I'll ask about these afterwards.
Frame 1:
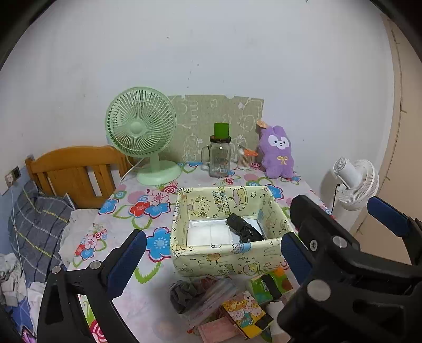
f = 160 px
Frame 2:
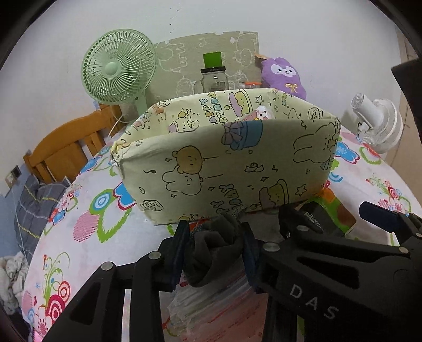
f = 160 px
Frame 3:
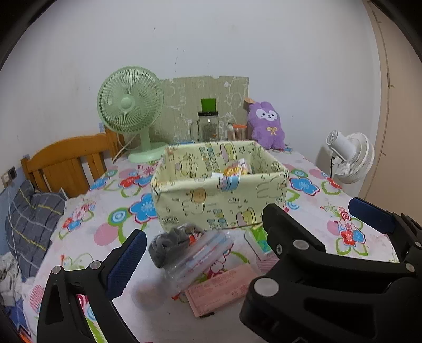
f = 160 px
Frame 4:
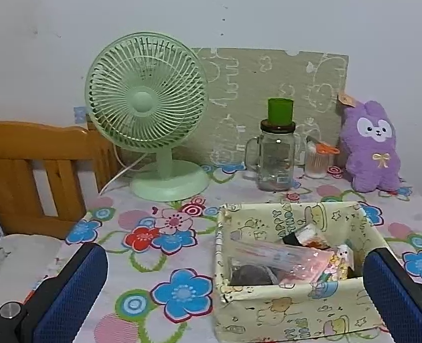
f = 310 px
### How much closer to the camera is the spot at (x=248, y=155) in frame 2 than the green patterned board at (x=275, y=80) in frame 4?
56.6 cm

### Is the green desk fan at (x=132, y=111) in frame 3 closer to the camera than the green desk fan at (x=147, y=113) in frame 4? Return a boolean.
true

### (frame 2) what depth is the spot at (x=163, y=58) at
about 42.3 cm

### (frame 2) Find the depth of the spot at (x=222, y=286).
about 11.0 cm

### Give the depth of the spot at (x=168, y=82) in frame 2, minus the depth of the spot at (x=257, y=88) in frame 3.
-10.1 cm

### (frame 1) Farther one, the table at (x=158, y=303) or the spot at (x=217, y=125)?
the spot at (x=217, y=125)

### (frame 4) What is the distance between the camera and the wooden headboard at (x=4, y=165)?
about 78.2 cm

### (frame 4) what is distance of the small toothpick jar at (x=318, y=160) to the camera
about 66.1 cm

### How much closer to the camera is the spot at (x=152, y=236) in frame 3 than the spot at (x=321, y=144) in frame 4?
41.1 cm

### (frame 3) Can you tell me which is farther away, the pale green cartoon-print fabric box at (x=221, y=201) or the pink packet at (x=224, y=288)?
the pale green cartoon-print fabric box

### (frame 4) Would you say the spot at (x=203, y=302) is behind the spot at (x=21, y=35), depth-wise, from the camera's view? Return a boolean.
false

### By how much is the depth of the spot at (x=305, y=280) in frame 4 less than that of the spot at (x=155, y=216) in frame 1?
7.0 cm

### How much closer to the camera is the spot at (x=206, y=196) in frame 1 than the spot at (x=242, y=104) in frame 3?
28.0 cm

